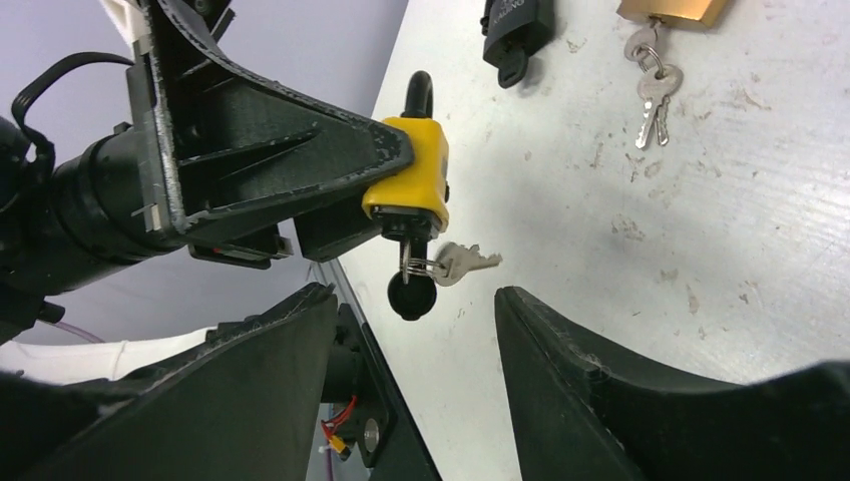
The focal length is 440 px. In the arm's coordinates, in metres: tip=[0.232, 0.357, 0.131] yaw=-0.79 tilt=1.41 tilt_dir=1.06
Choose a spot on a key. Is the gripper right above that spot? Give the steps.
Key: pixel (458, 260)
Where the gripper would land: (645, 326)
Error right in the image ≈ -0.002 m
Error up in the image ≈ 0.016 m
Image right, in the arm's axes = (cos(yaw), sin(yaw)) = (cos(-0.79), sin(-0.79)) = (0.704, -0.710)
Image up, in the arm's axes = (-sin(yaw), cos(yaw)) = (0.710, 0.704)
Move = error right × image right + error up × image up = -0.002 × (0.704, -0.710) + 0.016 × (0.710, 0.704) = (0.010, 0.013) m
Goal = tip + move = (0.232, 0.357) + (0.010, 0.013) = (0.242, 0.370) m
Length of the move = √(0.010² + 0.013²) = 0.016 m
Lined up (within 0.02 m)? 0.016 < 0.02, so yes
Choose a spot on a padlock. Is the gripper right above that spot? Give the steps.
Padlock: pixel (517, 22)
Where the gripper would land: (645, 326)
Error right in the image ≈ -0.033 m
Error up in the image ≈ 0.214 m
Image right, in the arm's axes = (cos(yaw), sin(yaw)) = (cos(-0.79), sin(-0.79)) = (0.704, -0.710)
Image up, in the arm's axes = (-sin(yaw), cos(yaw)) = (0.710, 0.704)
Move = error right × image right + error up × image up = -0.033 × (0.704, -0.710) + 0.214 × (0.710, 0.704) = (0.129, 0.174) m
Goal = tip + move = (0.232, 0.357) + (0.129, 0.174) = (0.361, 0.531) m
Length of the move = √(0.129² + 0.174²) = 0.217 m
Lined up (within 0.02 m)? 0.217 ≥ 0.02, so no
